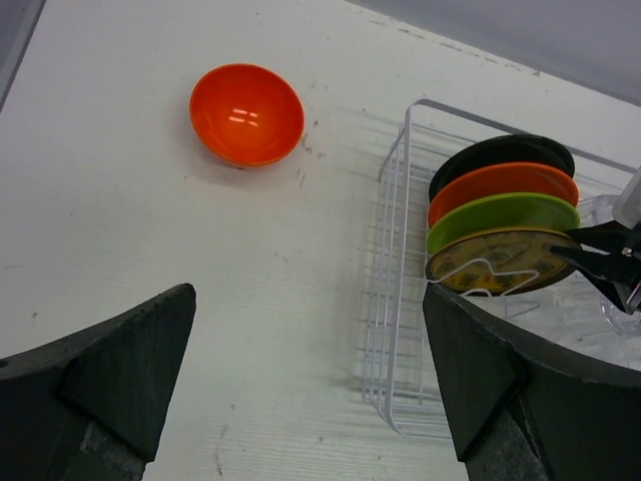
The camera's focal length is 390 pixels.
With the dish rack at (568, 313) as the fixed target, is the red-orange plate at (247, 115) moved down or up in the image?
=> Down.
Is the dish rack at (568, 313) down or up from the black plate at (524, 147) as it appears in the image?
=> Down.
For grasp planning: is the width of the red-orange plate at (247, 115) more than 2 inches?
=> Yes.
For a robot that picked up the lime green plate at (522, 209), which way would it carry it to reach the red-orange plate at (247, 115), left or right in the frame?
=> Left.
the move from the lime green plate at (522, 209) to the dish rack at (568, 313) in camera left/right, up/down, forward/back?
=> 5.6 inches to the right, then 4.8 inches down, then 6.2 inches forward.
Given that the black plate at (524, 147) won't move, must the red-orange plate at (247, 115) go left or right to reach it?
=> Right.
